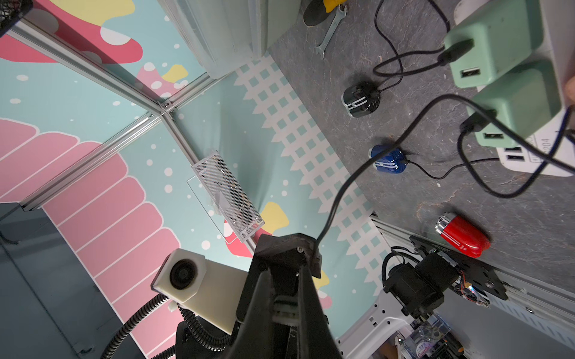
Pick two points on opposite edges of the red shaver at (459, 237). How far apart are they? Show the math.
Actual size: about 4.9 cm
Edges: (453, 246), (472, 222)
Size in pixels = sqrt((472 - 453)^2 + (246 - 222)^2) = 31 px
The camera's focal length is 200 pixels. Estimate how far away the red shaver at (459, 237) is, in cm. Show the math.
Distance from the camera = focal length * actual size / size in pixels = 200 * 4.9 / 31 = 31.6 cm
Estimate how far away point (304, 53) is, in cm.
48.8
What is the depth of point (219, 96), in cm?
75.2
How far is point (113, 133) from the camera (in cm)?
68.4
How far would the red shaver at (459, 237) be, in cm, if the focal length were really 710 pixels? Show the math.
Distance from the camera = focal length * actual size / size in pixels = 710 * 4.9 / 31 = 112.2 cm
